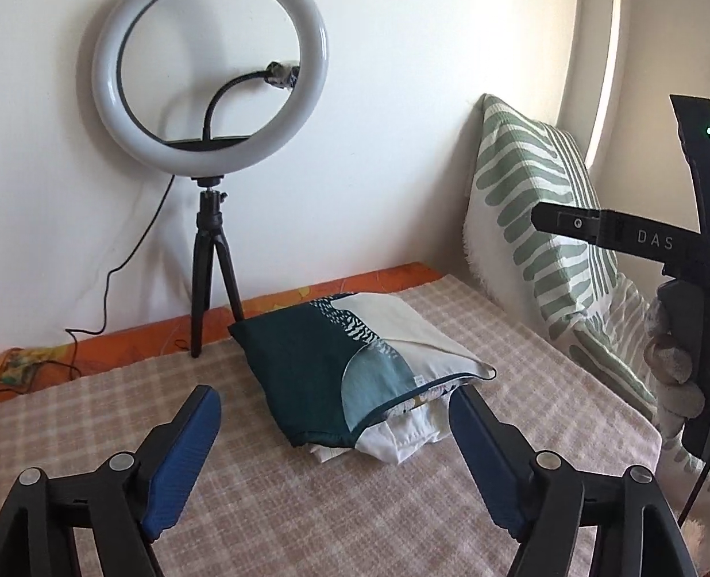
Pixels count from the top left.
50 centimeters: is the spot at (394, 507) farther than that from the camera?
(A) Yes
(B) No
B

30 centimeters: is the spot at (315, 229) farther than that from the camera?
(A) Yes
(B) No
A

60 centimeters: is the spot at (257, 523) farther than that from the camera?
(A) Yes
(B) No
B

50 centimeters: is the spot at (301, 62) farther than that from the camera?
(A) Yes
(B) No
B

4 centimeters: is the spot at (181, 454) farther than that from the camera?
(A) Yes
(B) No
A

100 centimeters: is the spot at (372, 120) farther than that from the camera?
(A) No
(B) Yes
A

